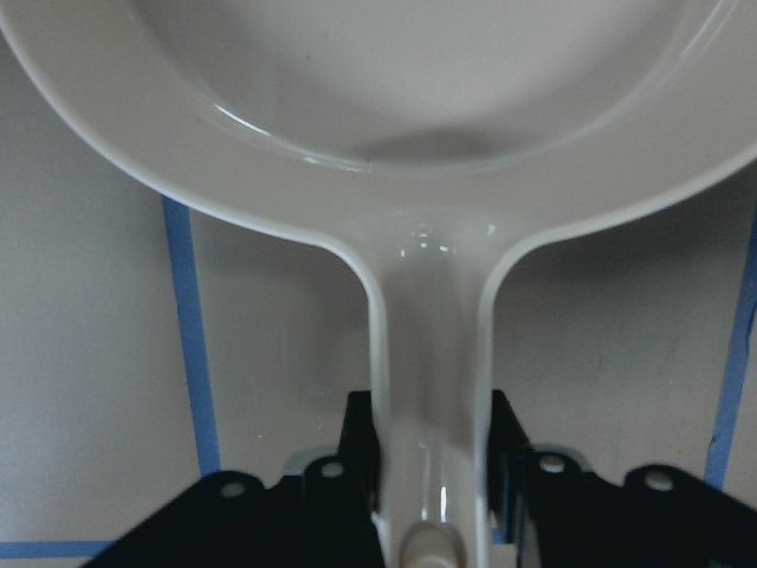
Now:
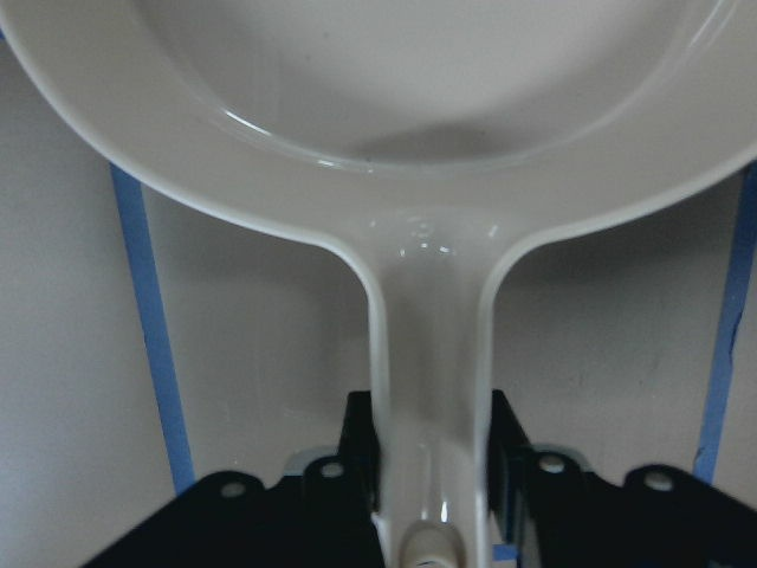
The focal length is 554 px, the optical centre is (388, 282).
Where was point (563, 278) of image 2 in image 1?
[585, 262]
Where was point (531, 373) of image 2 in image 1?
[552, 356]
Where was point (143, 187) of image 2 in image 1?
hidden
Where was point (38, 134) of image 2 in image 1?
hidden
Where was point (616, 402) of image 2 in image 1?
[635, 387]
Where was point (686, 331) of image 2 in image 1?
[704, 318]
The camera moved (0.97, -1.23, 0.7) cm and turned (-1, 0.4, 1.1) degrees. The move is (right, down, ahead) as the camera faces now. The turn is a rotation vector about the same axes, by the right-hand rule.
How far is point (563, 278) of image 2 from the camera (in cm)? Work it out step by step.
Match in image 1: (585, 262)
Lens distortion: small
With the camera's turn undone = (585, 262) rotated by (1, -0.4, -1.1) degrees = (580, 249)
Disparity in y = 249 - 278 = -29 px
Pixels from centre = 249 - 282 = -33 px
Depth = (focal length × move down - pixels from centre × move ahead) / disparity = (554 × (-1.23) - (-33) × 0.7) / (-29) = (-681.42 - (-23.1)) / (-29) = -658.32 / (-29) = 22.7 cm
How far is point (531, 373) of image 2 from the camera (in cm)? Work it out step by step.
Match in image 1: (552, 356)
Lens distortion: small
With the camera's turn undone = (552, 356) rotated by (1, -0.4, -1.1) degrees = (549, 343)
Disparity in y = 343 - 373 = -30 px
Pixels from centre = 343 - 282 = 61 px
Depth = (focal length × move down - pixels from centre × move ahead) / disparity = (554 × (-1.23) - 61 × 0.7) / (-30) = (-681.42 - 42.7) / (-30) = -724.12 / (-30) = 24.1 cm
